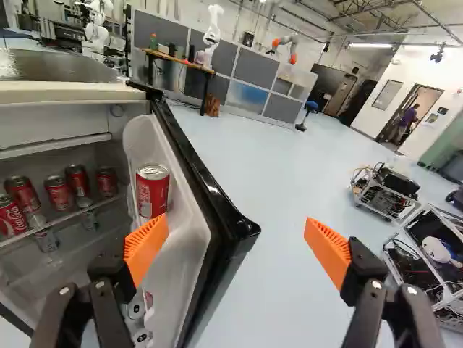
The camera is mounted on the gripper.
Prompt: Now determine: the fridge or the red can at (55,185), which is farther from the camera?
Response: The red can is deeper.

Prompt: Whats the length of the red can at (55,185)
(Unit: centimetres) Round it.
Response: I'd say 11 centimeters.

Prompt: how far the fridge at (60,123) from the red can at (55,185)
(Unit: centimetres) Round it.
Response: Roughly 20 centimeters in a straight line.

